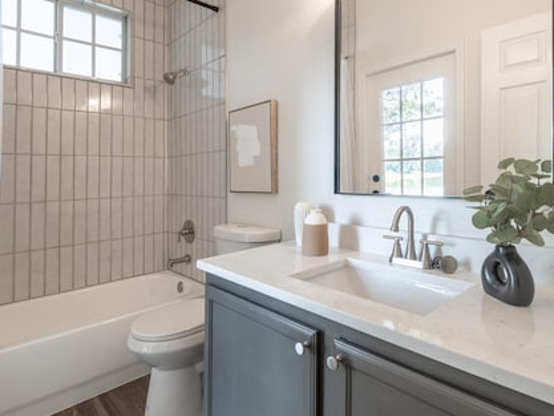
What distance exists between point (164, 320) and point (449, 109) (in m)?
1.57

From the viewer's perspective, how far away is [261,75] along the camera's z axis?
1.79 meters

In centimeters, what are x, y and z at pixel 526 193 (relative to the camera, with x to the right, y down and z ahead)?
(60, -4, 76)

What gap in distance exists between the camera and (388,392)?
0.73m

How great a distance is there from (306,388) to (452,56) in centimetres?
112

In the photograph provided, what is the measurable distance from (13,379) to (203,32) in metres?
2.17

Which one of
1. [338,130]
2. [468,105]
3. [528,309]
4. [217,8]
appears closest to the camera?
[528,309]

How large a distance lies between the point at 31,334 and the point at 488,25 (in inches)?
110

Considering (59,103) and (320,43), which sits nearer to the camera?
(320,43)

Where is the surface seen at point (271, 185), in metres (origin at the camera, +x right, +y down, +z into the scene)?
(-0.02, -0.12, 1.74)

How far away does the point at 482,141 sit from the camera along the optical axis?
1.02 m

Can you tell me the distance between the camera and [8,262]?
84.6 inches

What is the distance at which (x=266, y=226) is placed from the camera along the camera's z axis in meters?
1.81

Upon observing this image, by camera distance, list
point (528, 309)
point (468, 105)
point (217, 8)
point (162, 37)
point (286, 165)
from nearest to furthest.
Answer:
point (528, 309), point (468, 105), point (286, 165), point (217, 8), point (162, 37)

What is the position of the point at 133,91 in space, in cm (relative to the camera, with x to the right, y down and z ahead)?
(-108, -89, 253)

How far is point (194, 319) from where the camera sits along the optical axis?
67.1 inches

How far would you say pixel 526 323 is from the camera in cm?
68

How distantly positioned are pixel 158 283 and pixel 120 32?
1.95 metres

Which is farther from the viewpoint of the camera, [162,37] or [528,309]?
[162,37]

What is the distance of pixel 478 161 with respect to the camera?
1027 millimetres

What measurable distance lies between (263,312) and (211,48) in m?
1.81

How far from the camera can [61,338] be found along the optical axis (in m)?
1.74
